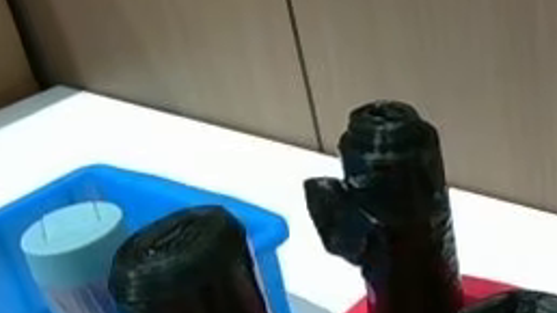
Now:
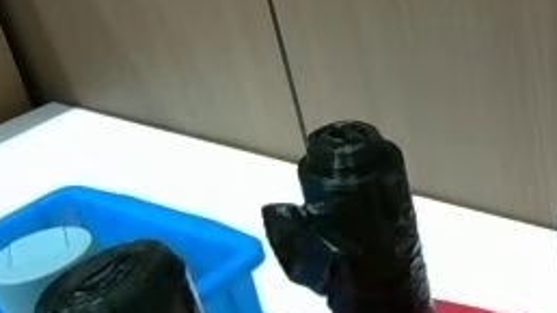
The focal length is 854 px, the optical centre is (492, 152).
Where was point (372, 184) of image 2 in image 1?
[411, 160]
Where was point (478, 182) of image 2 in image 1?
[487, 168]
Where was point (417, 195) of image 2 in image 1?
hidden
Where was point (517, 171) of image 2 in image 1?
[526, 158]
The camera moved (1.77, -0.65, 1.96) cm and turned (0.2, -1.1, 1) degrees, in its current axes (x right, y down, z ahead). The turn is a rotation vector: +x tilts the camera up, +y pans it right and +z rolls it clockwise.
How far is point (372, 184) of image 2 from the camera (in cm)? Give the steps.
In image 1: (411, 160)
Lens distortion: small
With the camera's turn undone = (411, 160) rotated by (-0.2, 1.1, -1) degrees = (428, 164)
Disparity in x = 428 - 372 = 56 px
Pixels from centre = 428 - 492 = -64 px
Depth = (focal length * move right - pixels from centre * move ahead) / disparity = (854 * 1.77 - (-64) * 1.96) / 56 = (1511.58 - (-125.44)) / 56 = 1637.02 / 56 = 29.2 cm
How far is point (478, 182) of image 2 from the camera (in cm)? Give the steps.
In image 1: (487, 168)
Lens distortion: small
With the camera's turn undone = (487, 168) rotated by (-0.2, 1.1, -1) degrees = (504, 171)
Disparity in x = 504 - 478 = 26 px
Pixels from centre = 504 - 492 = 12 px
Depth = (focal length * move right - pixels from centre * move ahead) / disparity = (854 * 1.77 - 12 * 1.96) / 26 = (1511.58 - 23.52) / 26 = 1488.06 / 26 = 57.2 cm
